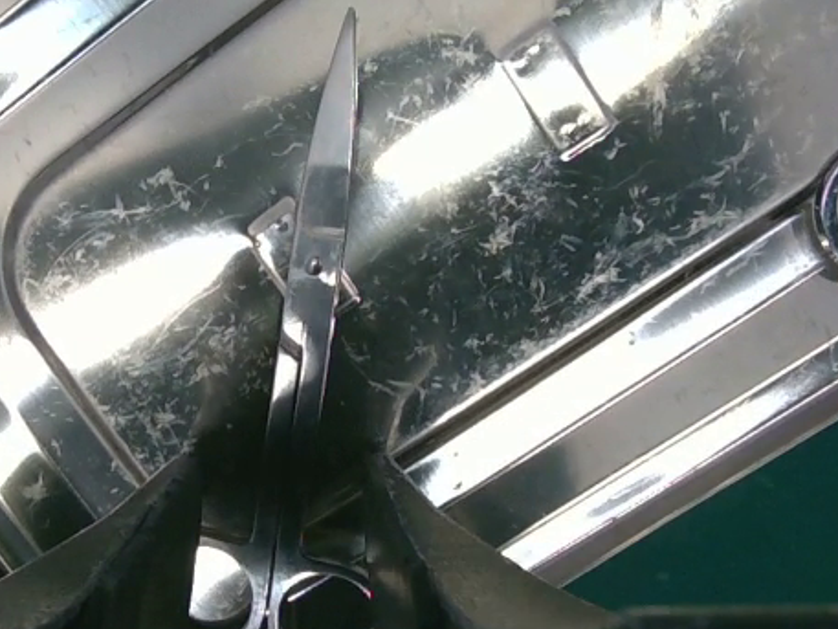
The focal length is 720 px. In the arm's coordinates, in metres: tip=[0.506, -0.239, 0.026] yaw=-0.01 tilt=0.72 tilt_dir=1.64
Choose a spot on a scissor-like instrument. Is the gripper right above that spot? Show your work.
Scissor-like instrument: pixel (281, 574)
Going straight down, the gripper lands at: (284, 461)
Offset right in the image: about -0.001 m
Offset up in the image: about -0.024 m
Image right, in the arm's axes = (cos(yaw), sin(yaw)) = (cos(-0.01), sin(-0.01)) = (1.000, -0.010)
Image up, in the arm's axes = (-sin(yaw), cos(yaw)) = (0.010, 1.000)
Move = offset right * image right + offset up * image up = -0.001 * (1.000, -0.010) + (-0.024) * (0.010, 1.000) = (-0.001, -0.024) m
New position = tip + move = (0.506, -0.239) + (-0.001, -0.024) = (0.505, -0.263) m
Distance to move = sqrt((-0.001)^2 + (-0.024)^2) = 0.024 m
Lined up (within 0.02 m)? 0.024 >= 0.02, so no
